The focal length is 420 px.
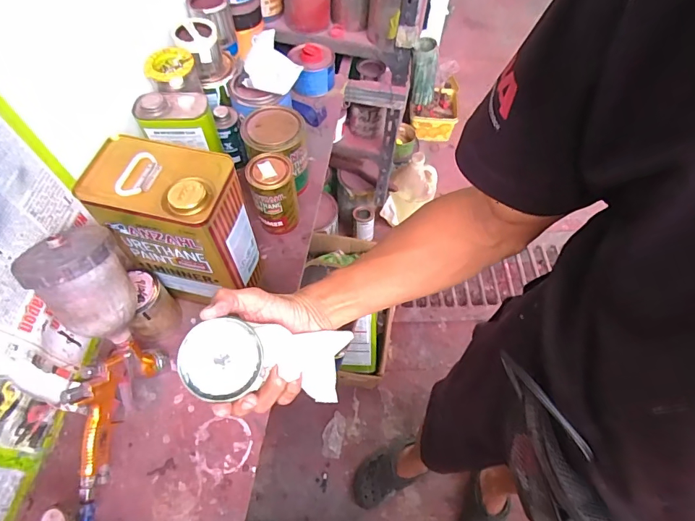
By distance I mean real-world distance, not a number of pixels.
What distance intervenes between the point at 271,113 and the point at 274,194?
16.6 centimetres

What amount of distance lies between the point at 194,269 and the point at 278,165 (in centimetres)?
21.4

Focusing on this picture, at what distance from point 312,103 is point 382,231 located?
69.0 cm

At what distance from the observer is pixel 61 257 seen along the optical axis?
0.45m

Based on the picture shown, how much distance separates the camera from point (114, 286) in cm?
49.1

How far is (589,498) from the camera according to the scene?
36.4cm

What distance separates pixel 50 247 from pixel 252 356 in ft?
0.88

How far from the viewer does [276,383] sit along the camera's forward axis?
0.41 meters

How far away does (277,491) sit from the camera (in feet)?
3.81

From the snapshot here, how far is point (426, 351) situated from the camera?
4.491ft

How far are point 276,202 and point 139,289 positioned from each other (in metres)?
0.24

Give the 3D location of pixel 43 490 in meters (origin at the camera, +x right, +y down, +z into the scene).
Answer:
(-0.407, 0.308, 0.545)

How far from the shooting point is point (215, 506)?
1.748 feet

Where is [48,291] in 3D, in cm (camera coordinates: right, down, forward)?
(-32.6, 3.4, 45.0)

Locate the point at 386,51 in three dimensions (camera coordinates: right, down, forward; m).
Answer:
(0.086, -0.464, 0.951)

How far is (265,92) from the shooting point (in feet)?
2.41

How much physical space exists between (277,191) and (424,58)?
51.5cm

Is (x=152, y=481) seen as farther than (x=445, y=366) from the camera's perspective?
No

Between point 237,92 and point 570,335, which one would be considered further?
point 237,92

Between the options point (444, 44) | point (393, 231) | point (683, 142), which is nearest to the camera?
point (683, 142)

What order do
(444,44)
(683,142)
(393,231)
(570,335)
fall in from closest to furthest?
(683,142), (570,335), (393,231), (444,44)

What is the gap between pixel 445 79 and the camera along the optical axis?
1938 mm
